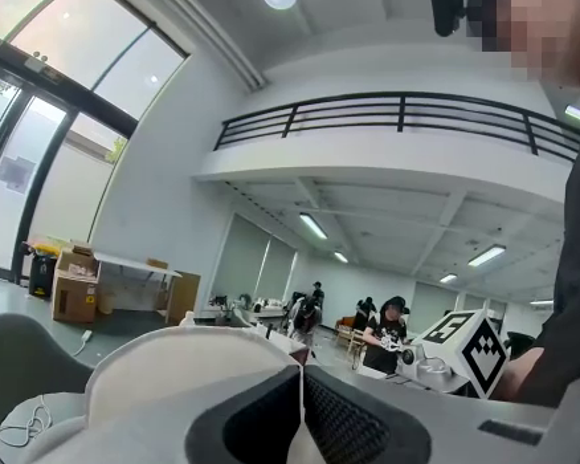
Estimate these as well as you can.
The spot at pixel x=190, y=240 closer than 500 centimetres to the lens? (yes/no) Yes
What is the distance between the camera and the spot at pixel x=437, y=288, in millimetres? It's 4617 millimetres away.
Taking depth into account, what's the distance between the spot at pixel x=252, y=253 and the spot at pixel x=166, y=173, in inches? Roughly 109.0 inches in a straight line.
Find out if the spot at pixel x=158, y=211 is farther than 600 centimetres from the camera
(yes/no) No
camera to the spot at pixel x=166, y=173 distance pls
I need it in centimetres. Close to 298.0 centimetres.
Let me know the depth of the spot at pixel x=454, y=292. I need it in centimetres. I'd estimate 436.7 centimetres.
